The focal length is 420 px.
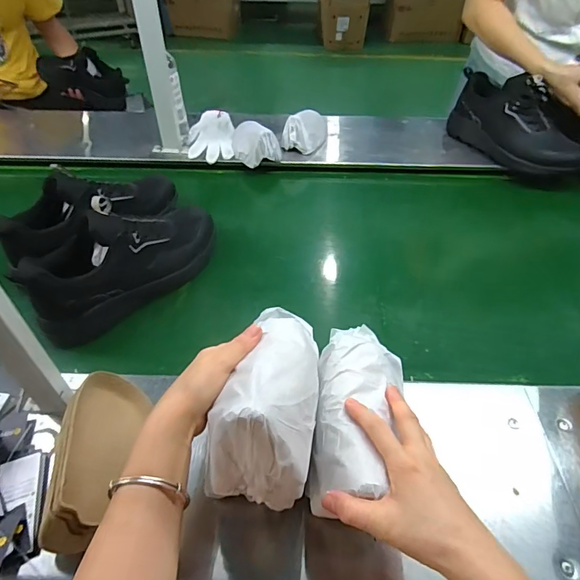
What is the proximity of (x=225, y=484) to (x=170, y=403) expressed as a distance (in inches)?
3.36

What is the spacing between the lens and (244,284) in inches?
28.58

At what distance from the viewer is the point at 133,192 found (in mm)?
751

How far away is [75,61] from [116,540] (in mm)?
1347

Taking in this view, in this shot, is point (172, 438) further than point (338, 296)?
No

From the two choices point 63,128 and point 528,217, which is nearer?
point 528,217

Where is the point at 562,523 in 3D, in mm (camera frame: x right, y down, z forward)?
(286, 245, 440)

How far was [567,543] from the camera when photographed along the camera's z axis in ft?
1.412

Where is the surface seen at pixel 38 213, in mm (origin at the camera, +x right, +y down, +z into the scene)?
(-406, -123, 679)

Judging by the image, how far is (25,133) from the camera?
4.265 feet

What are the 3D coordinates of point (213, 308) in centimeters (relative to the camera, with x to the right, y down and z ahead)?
(-12.9, 3.0, 70.4)

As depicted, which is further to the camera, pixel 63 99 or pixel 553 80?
pixel 63 99

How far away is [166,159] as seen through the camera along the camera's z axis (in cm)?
96.7

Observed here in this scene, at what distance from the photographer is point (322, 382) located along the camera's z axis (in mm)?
429

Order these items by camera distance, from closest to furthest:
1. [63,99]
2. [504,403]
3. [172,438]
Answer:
1. [172,438]
2. [504,403]
3. [63,99]

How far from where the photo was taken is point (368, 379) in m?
0.423

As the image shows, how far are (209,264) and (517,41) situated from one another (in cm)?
77.7

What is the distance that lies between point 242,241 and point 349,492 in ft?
1.733

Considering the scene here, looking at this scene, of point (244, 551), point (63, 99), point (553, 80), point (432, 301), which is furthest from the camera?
point (63, 99)

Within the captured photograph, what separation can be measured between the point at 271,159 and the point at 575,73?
0.633m

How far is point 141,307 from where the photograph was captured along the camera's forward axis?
665 millimetres

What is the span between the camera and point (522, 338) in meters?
0.659

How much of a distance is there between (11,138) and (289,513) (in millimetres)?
1362
